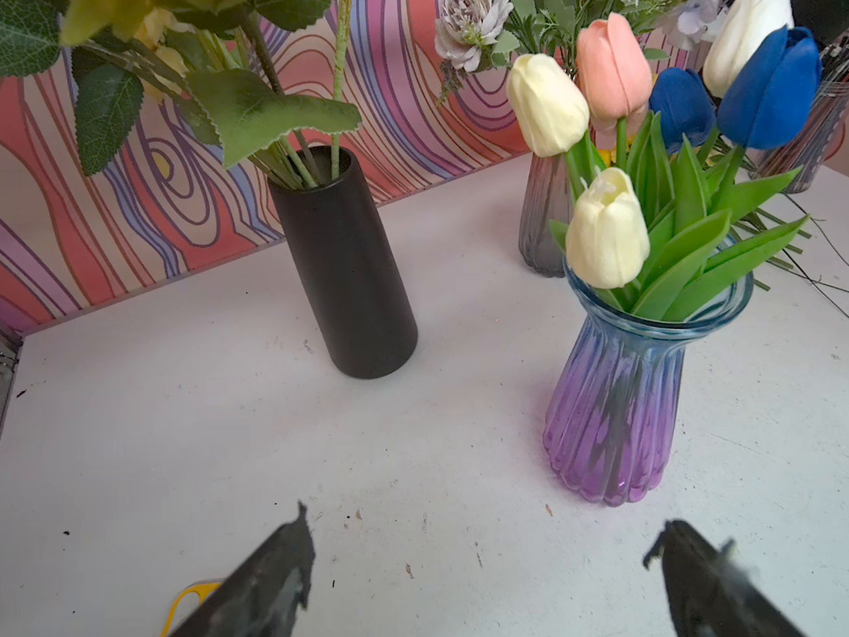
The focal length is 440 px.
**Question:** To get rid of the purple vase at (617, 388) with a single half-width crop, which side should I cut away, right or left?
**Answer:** right

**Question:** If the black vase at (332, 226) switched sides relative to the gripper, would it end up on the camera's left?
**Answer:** no

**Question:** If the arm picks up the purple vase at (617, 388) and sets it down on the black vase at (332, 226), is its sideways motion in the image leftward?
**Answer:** yes

